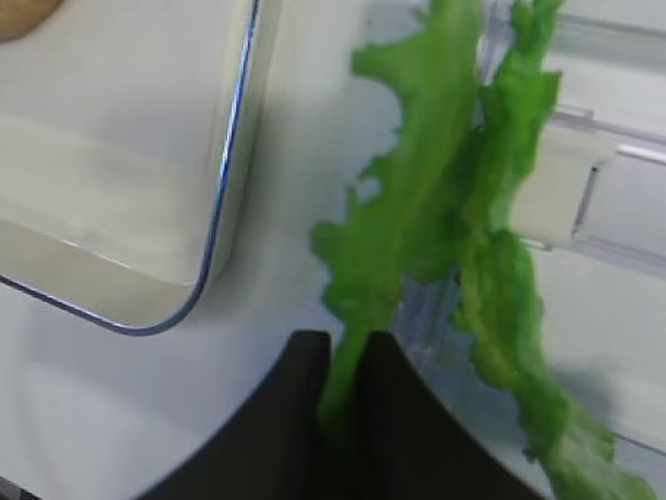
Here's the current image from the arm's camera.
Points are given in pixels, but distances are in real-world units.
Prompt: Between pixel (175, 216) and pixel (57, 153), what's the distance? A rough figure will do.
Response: Approximately 5 cm

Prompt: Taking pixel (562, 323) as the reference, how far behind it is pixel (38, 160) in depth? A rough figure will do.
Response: Approximately 6 cm

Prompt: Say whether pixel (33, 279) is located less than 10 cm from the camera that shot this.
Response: No

